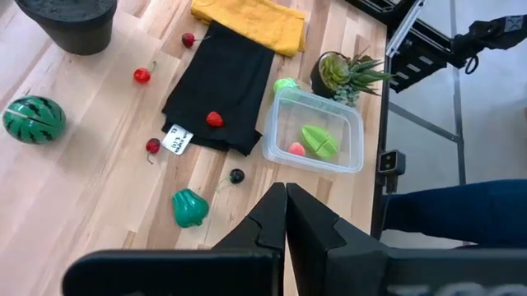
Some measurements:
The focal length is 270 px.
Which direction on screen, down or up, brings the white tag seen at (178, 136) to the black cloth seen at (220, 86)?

Up.

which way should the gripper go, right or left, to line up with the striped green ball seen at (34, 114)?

Left.

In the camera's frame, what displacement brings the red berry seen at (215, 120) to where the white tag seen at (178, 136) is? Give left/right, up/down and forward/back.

5.8 cm left / 2.8 cm down / 1.3 cm back.

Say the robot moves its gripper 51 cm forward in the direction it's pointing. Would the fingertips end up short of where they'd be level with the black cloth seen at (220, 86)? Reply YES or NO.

NO.

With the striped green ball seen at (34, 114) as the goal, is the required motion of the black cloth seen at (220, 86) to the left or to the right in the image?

Left.

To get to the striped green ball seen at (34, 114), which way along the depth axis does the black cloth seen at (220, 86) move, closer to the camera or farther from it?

Closer.

